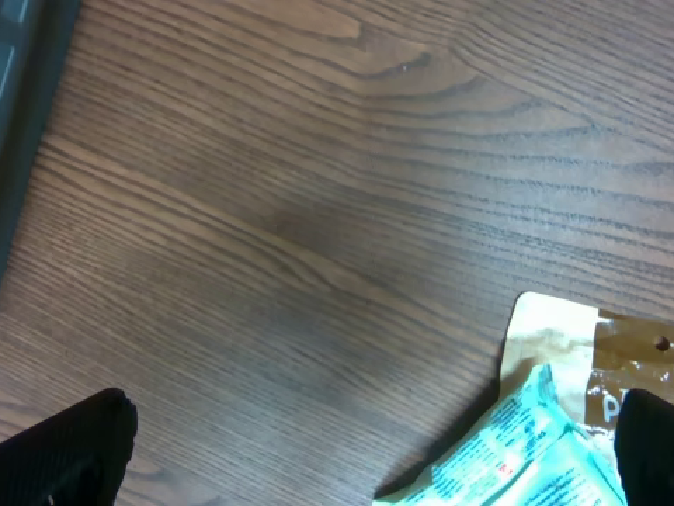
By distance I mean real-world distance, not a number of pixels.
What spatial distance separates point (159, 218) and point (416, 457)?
8.01 inches

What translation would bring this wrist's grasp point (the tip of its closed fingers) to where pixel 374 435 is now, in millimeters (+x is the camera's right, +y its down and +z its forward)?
(16, 72, 168)

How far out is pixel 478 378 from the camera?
25.1 cm

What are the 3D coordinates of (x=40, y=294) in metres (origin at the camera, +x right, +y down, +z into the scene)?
(-0.180, 0.025, 0.288)

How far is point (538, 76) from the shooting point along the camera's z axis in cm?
23.3

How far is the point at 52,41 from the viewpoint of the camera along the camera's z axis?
0.834 ft

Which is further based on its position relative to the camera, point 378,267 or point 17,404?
point 17,404

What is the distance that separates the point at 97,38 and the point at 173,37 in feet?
0.15

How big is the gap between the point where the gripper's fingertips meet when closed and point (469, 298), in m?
0.17

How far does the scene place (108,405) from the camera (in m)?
0.09

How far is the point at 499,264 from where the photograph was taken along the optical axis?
24.4cm

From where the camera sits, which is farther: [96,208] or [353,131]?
[96,208]

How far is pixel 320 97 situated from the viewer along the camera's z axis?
25.1 cm

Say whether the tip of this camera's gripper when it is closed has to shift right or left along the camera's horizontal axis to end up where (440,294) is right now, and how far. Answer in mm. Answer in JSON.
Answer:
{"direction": "right", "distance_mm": 52}

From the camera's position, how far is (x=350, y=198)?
0.25 meters

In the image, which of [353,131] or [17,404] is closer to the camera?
[353,131]

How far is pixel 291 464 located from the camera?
273mm

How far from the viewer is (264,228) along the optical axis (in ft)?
0.86

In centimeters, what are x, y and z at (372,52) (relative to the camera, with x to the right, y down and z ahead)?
(2.0, -10.8, 24.4)

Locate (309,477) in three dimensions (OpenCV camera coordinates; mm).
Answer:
(-16, 134, 272)

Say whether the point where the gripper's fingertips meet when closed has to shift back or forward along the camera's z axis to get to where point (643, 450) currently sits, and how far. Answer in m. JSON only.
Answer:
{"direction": "back", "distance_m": 0.017}

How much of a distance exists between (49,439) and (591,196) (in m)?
0.25

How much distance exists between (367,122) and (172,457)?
231mm

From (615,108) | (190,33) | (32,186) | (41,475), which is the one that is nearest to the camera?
(41,475)

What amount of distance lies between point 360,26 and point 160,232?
161 millimetres

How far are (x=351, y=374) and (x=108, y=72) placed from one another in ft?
0.73

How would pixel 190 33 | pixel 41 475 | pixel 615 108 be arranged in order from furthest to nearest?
pixel 190 33 → pixel 615 108 → pixel 41 475
